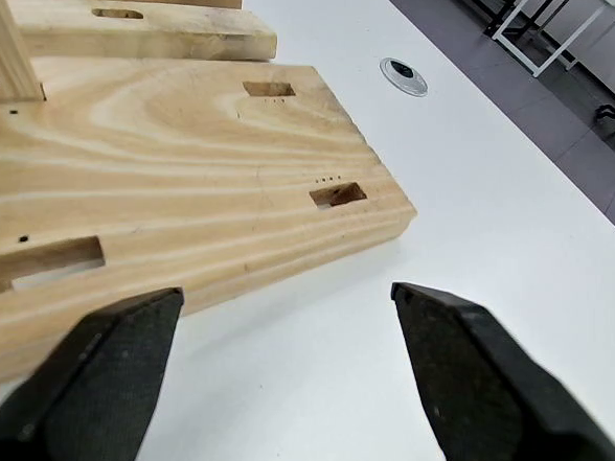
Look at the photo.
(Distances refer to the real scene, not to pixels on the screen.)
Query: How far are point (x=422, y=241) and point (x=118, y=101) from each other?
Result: 193 millimetres
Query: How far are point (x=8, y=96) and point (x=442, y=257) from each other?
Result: 247 millimetres
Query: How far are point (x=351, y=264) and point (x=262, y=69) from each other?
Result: 145 millimetres
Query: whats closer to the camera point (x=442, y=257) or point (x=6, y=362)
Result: point (x=6, y=362)
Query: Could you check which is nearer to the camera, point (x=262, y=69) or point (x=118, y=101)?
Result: point (x=118, y=101)
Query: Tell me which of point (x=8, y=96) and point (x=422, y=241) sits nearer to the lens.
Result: point (x=8, y=96)
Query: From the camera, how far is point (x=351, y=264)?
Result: 184 millimetres
